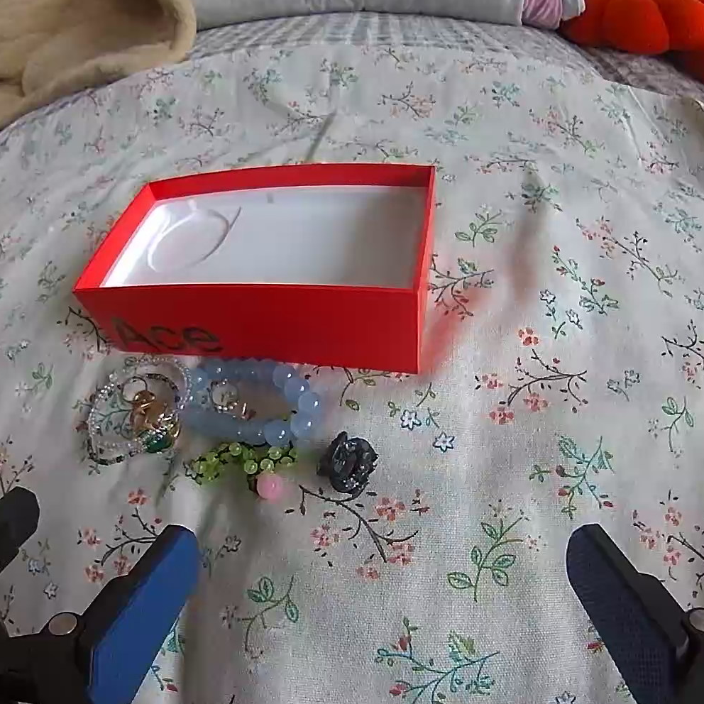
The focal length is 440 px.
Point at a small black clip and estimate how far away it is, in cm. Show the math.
Pixel: (348, 461)
Opposite edges: (336, 490), (358, 438)
Apparent size = √((358 - 336)² + (490 - 438)²) = 56 px
Actual size ≈ 2.4 cm
Depth = focal length × actual size / apparent size = 440 × 2.4 / 56 = 18.9 cm
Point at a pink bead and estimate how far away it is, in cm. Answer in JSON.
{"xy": [268, 487], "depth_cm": 17.8}
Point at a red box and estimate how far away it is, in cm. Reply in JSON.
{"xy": [339, 233], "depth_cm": 20.5}
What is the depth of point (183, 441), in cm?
20.1
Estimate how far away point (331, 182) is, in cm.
21.4
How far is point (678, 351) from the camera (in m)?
0.214
